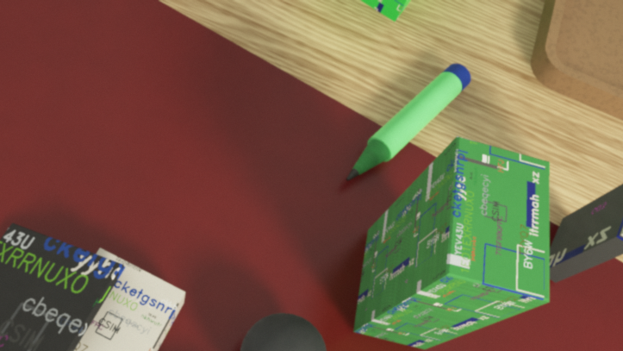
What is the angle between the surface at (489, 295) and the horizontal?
about 90°

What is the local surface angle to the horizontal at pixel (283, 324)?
about 39°

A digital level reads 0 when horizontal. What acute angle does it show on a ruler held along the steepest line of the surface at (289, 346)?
about 7°

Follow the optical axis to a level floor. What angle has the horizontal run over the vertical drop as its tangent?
about 29°

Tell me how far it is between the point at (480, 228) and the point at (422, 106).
about 145 mm

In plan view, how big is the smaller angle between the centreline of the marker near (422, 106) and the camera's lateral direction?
about 48°

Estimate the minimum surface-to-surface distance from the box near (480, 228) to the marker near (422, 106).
about 28 mm

